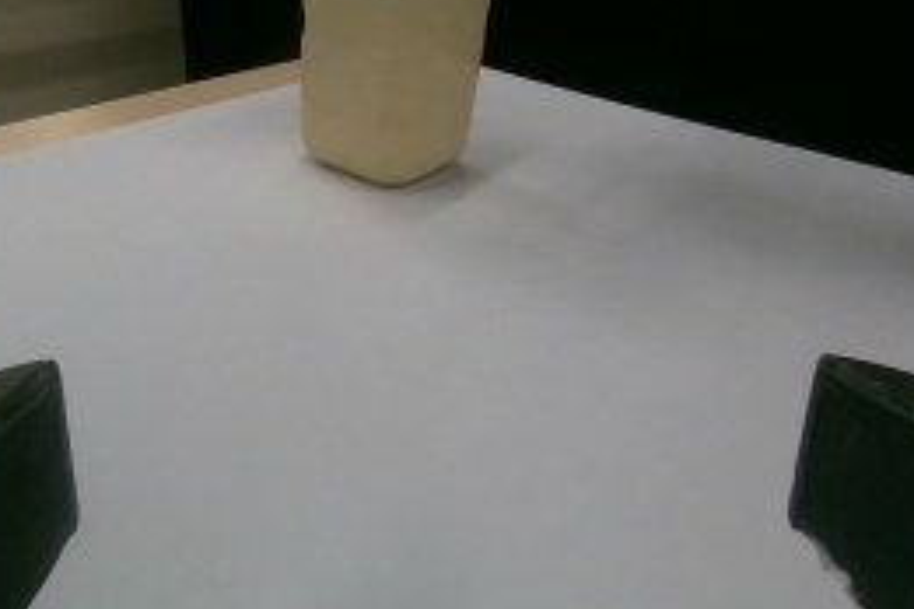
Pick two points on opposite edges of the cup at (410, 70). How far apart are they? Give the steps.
True span ≈ 9.5 cm
Edge pixels: (301, 65), (472, 73)
Span in the image = √((472 - 301)² + (73 - 65)²) = 171 px
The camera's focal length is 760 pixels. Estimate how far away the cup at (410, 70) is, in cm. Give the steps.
Depth = focal length · true span / span in the image = 760 · 9.5 / 171 = 42.2 cm
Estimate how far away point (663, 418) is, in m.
0.275
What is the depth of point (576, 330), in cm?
32.1
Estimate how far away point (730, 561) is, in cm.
22.1
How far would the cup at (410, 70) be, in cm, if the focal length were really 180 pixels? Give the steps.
Depth = focal length · true span / span in the image = 180 · 9.5 / 171 = 10.0 cm
